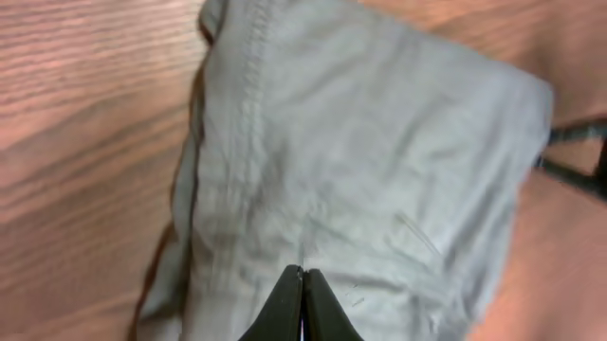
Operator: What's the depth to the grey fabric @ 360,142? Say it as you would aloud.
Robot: twenty-three centimetres
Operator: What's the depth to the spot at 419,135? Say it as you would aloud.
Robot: twenty-five centimetres
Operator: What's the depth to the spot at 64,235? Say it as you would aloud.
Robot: eighteen centimetres
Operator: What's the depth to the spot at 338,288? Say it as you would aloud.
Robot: twenty-five centimetres
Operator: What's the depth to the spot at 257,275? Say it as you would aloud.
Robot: twenty-two centimetres
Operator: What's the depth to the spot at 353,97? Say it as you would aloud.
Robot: twenty-two centimetres
